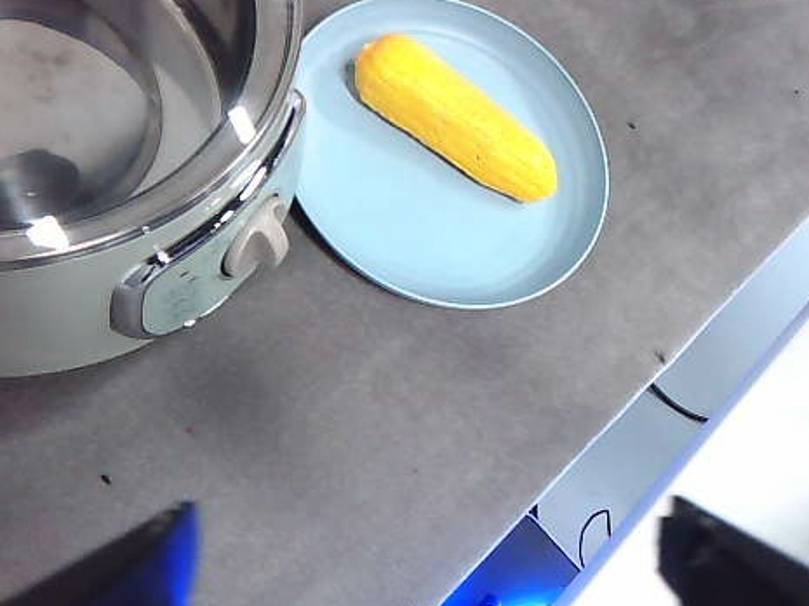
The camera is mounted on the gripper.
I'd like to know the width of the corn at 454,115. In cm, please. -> 4.6 centimeters
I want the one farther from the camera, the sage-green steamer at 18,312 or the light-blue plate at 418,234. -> The light-blue plate
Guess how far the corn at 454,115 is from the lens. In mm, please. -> 450 millimeters
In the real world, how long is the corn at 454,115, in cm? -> 13.7 centimeters
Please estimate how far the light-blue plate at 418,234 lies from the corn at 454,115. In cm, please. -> 7.0 centimeters
